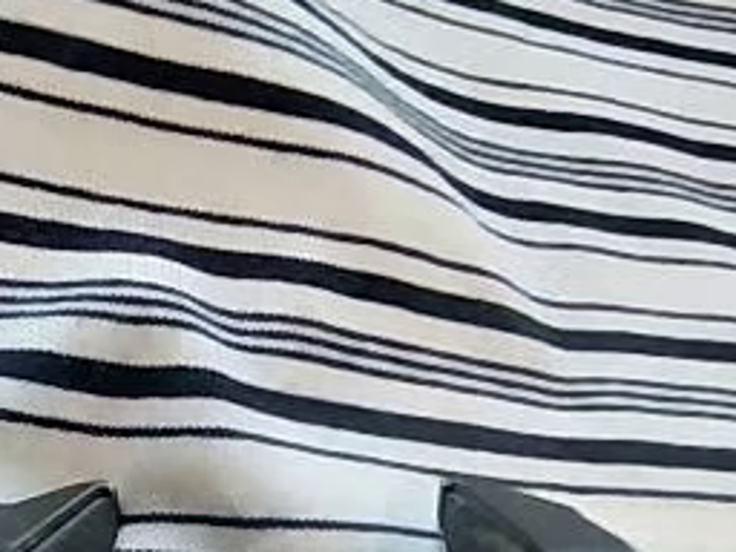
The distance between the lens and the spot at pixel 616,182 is 0.147 meters.
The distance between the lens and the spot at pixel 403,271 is 0.119 meters.
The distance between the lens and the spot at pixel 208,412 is 0.100 meters.
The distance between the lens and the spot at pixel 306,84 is 0.125 meters.
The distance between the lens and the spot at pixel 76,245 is 0.107 meters.
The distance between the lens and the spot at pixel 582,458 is 0.117 meters.
